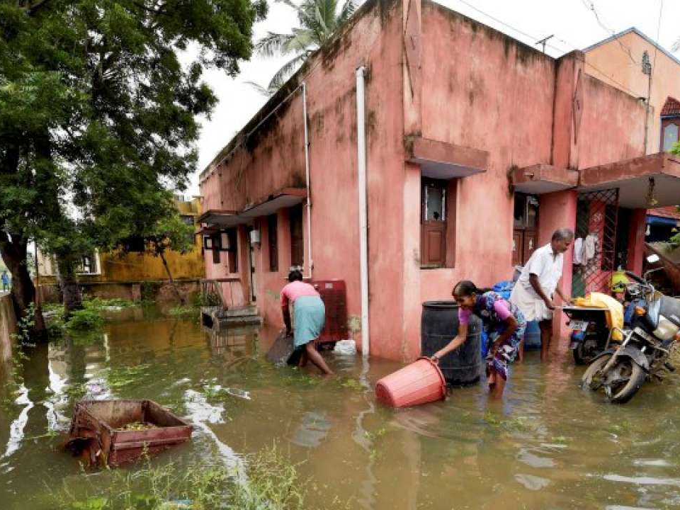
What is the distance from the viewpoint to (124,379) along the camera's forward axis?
237 inches

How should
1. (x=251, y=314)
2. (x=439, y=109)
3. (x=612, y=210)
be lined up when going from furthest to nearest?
(x=251, y=314) → (x=612, y=210) → (x=439, y=109)

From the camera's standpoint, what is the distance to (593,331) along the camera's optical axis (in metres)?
5.21

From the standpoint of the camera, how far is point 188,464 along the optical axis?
10.6 ft

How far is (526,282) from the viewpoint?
5.13 m

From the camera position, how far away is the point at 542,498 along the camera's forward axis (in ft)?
7.96

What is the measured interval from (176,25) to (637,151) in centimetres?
1147

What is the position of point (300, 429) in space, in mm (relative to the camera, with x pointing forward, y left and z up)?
(3801, 376, -1750)

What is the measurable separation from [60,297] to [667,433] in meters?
19.7

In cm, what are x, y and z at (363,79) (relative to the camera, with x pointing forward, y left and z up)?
(621, -41, 291)

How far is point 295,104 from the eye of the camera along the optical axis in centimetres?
863

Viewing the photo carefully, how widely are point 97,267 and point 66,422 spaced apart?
1812cm

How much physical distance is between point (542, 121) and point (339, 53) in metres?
4.19

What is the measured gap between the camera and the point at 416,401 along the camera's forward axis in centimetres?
403

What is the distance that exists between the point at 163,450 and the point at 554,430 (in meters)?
3.59

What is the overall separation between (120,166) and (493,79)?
24.9 ft

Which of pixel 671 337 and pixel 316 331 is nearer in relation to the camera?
pixel 671 337

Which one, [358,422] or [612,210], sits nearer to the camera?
[358,422]

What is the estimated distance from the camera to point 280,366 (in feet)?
20.1

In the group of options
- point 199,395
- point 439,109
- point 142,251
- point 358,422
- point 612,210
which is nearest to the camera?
point 358,422

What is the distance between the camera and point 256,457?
3.26 m

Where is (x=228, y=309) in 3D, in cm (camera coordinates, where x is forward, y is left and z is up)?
(1103, 313, -157)

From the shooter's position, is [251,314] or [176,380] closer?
[176,380]
